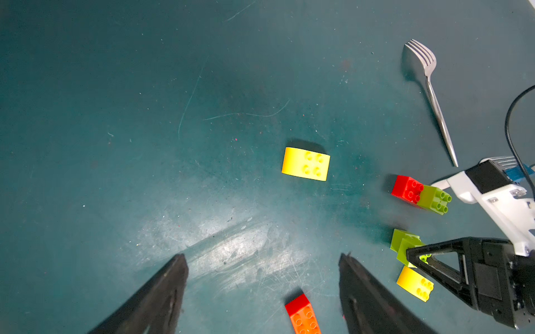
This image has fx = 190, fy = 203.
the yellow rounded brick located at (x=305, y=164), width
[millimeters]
31 mm
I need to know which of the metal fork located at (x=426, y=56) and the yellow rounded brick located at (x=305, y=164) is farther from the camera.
the metal fork
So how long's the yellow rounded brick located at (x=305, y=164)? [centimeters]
5.8 cm
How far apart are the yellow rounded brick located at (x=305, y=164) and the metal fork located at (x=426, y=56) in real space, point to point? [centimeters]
25.0 cm
